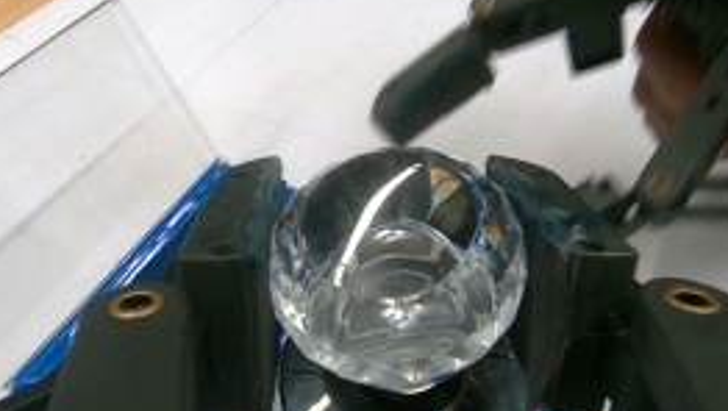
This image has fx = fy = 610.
Q: Find the depth of the point at (54, 184). Measure in inches. Tell me briefly.
A: It's roughly 9.0 inches from the lens.
Q: From this vantage point, how far off is the point at (362, 29) in inches? Tell me briefly.
A: Roughly 15.5 inches from the viewpoint.
Q: Which lies at the greater depth: the point at (451, 143) or the point at (615, 20)? Tell me briefly.
A: I think the point at (451, 143).
Q: Find the distance between the point at (182, 381) and the camera. Measure in inches. Tell me briefly.
A: About 2.5 inches from the camera.
